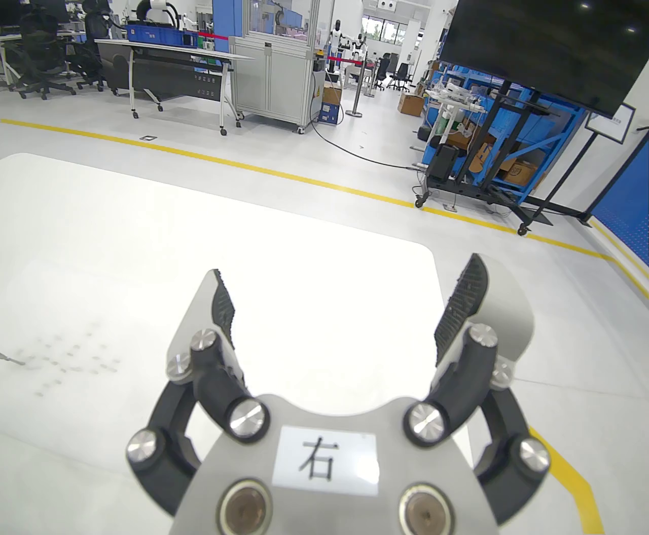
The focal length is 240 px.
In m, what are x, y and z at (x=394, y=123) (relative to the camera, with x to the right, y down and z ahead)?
(1.170, -2.391, 4.385)

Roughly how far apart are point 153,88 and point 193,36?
82.0 centimetres

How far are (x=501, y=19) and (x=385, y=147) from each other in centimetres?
193.2

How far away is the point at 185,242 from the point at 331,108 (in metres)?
3.883

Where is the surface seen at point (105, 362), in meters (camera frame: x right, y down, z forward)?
(-0.251, 0.122, 0.244)

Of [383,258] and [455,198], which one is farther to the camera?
[455,198]

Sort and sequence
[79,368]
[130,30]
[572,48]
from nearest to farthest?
[79,368], [572,48], [130,30]

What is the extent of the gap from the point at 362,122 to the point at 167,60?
284.8cm

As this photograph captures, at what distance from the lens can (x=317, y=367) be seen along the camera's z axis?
0.292 m

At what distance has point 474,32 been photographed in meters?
1.459

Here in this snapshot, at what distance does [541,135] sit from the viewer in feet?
7.306

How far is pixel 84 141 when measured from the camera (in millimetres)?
2082

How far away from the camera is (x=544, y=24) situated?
53.75 inches

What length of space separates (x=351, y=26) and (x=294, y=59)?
12.230 feet

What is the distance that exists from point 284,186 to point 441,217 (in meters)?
1.394

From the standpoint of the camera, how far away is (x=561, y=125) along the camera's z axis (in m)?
2.125

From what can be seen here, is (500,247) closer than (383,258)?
No

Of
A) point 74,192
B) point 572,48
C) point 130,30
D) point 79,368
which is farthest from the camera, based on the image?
point 130,30

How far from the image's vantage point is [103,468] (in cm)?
18.4

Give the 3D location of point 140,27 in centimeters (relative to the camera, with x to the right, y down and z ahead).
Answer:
(-196.0, -232.3, 216.5)

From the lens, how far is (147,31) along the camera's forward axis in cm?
218.9

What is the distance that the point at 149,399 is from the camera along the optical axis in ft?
0.760

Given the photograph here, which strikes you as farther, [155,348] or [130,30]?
[130,30]
